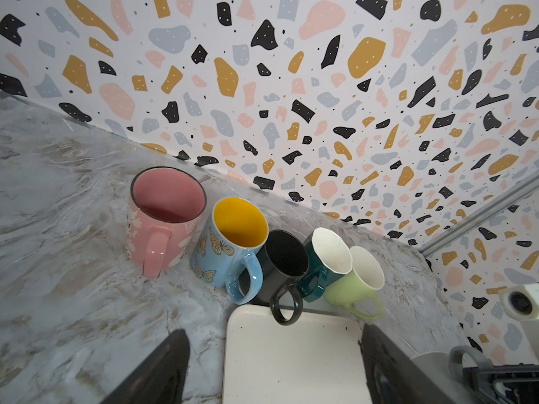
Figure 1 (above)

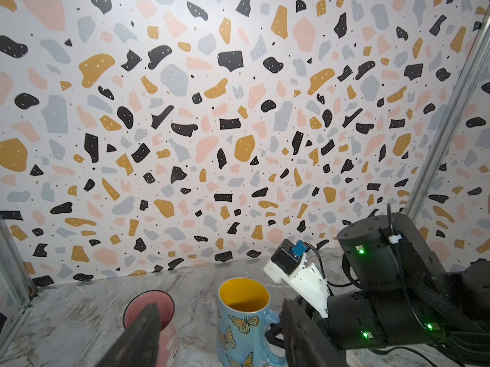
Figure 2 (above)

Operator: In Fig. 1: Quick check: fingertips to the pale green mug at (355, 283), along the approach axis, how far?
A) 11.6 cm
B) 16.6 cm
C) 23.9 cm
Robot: C
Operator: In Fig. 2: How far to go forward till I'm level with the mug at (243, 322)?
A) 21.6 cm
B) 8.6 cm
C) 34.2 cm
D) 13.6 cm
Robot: D
